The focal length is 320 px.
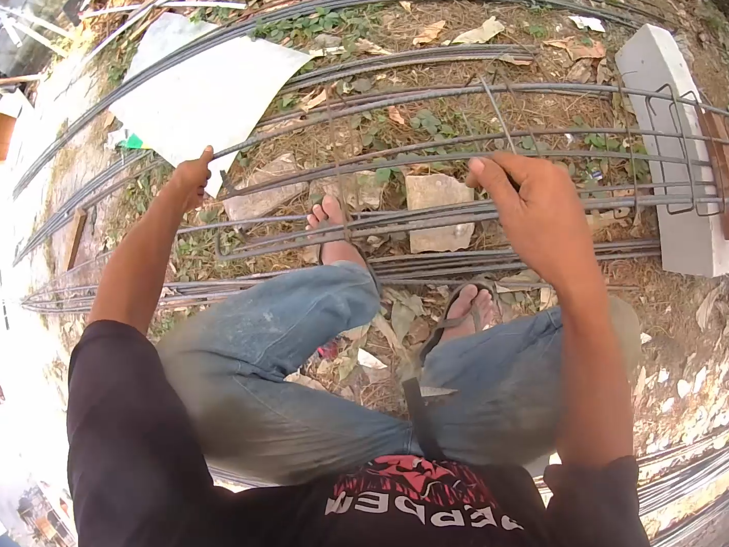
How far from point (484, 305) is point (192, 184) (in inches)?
23.43

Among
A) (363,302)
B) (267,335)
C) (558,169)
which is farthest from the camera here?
(363,302)

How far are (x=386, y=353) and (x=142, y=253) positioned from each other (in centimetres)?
57.8

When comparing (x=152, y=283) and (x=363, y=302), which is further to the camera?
(x=363, y=302)

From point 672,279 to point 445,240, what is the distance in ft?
2.175

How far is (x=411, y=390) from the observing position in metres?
0.425

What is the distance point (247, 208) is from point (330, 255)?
9.30 inches

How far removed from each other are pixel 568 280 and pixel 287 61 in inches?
30.17

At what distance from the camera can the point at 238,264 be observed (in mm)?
728

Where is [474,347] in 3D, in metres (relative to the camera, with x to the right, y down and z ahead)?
(0.190, 0.127, 0.513)

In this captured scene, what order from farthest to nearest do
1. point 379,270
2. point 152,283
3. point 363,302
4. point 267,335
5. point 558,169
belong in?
point 379,270 > point 363,302 > point 267,335 > point 152,283 > point 558,169

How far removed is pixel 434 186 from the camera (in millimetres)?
615

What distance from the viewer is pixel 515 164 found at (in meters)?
0.229

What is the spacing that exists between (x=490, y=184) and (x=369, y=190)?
42.1 cm

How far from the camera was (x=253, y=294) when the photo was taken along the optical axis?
1.339 ft

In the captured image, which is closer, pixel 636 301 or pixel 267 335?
pixel 267 335

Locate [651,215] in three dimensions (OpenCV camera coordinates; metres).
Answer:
(0.735, -0.156, 0.550)

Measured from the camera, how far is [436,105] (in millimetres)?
619

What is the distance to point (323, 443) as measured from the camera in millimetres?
346

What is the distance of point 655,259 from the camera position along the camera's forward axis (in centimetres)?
55.3

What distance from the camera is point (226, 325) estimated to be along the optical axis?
33.0 cm

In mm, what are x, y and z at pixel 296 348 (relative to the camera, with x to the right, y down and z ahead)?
(-87, 95, 390)
